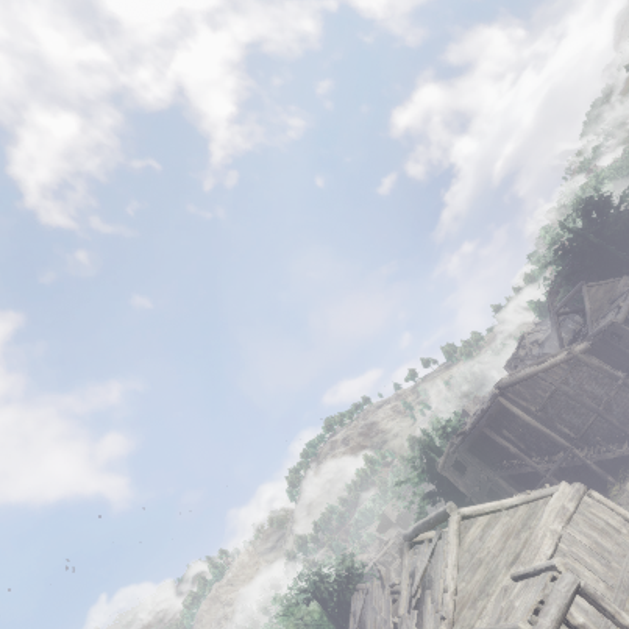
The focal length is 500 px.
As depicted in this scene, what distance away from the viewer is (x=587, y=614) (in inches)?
605

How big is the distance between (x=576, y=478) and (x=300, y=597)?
789 inches

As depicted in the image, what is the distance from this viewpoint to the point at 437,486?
41.1m

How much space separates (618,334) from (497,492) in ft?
53.2

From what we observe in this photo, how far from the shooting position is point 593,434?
103 ft

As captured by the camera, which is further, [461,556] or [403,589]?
[403,589]

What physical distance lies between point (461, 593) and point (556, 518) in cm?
472

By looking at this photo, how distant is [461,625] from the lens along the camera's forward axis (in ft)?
49.0

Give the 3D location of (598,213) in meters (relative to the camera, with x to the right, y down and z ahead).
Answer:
(28.96, -10.21, 49.15)

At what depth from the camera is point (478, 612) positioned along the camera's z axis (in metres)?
15.2

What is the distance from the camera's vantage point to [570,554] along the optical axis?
652 inches

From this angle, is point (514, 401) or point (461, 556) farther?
point (514, 401)

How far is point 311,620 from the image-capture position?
107ft

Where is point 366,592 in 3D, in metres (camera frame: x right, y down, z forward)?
(2.74, 14.17, 25.18)

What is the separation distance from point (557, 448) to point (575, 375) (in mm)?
5072

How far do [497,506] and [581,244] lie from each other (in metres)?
41.2

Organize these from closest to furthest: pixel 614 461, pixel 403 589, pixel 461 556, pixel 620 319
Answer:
pixel 461 556
pixel 403 589
pixel 614 461
pixel 620 319

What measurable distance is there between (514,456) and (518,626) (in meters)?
22.8

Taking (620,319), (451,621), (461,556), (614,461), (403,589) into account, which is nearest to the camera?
(451,621)

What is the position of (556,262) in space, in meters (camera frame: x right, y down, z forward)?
(25.60, -5.34, 51.13)

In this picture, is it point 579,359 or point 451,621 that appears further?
point 579,359

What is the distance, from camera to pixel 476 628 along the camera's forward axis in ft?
48.6

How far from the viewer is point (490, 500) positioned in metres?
32.8
